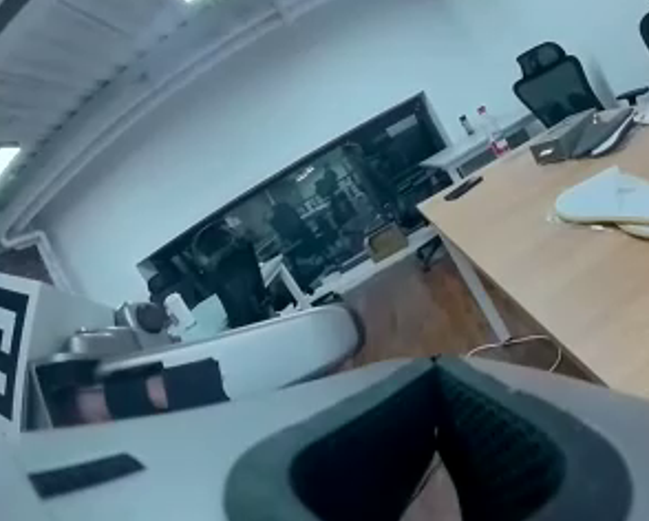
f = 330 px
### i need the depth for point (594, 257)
The camera is 34.4 cm from point (594, 257).

